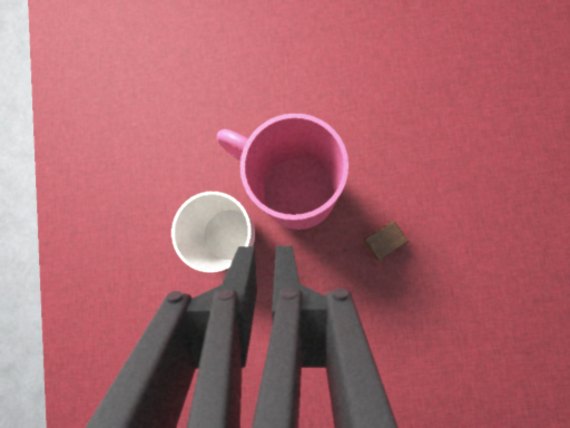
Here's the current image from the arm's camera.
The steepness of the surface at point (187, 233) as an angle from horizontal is 85 deg.
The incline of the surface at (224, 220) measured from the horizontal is 0 deg.
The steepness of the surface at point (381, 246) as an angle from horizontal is 1 deg.
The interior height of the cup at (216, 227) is 2 inches.
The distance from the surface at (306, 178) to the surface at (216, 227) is 4 inches.
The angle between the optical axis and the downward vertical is 7 deg.
